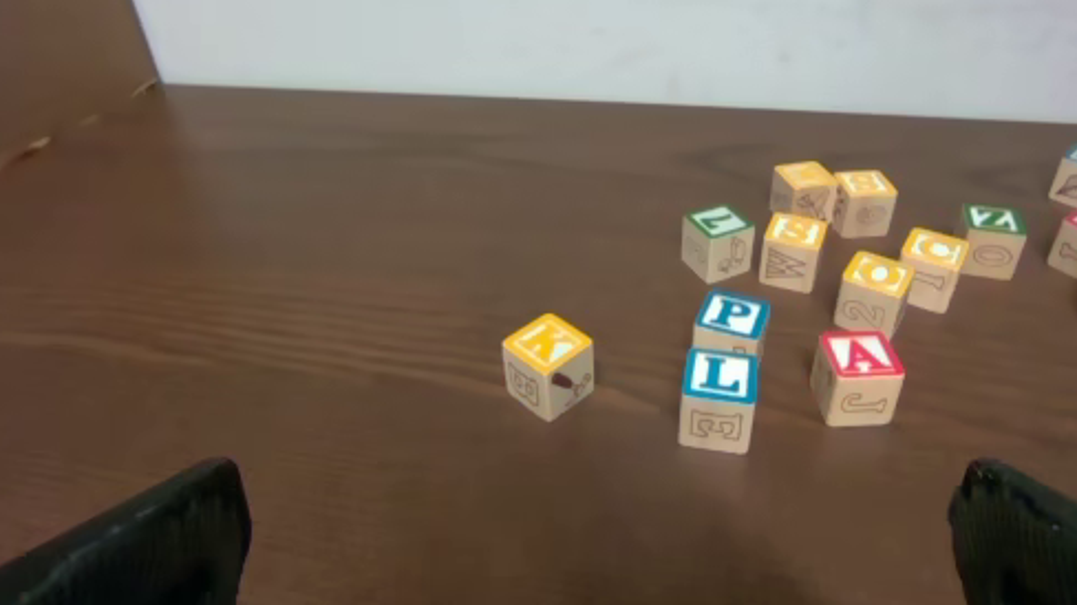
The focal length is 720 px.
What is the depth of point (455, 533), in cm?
27.4
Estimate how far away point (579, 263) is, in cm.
41.9
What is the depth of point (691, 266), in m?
0.411
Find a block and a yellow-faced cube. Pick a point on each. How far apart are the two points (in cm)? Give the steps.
Block: at (548, 349), depth ≈ 31.4 cm
Yellow-faced cube: at (866, 202), depth ≈ 42.2 cm
Gap across the image ≈ 19.4 cm
Depth gap = 42.2 - 31.4 = 10.8 cm
Total distance = √(gap across the image² + depth gap²) = √(19.4² + 10.8²) = 22.2 cm
